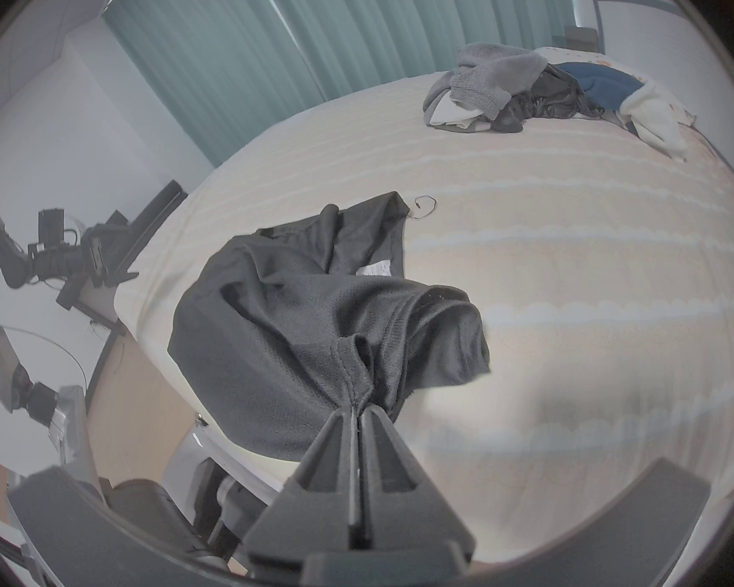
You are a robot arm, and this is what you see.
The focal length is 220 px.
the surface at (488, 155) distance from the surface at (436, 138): 10.2 centimeters
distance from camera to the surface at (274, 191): 38.0 centimeters
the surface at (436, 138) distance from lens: 29.3 centimeters
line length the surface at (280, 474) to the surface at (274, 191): 43.4 centimeters
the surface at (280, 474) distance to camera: 12.3 centimeters
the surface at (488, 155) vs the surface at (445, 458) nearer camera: the surface at (445, 458)
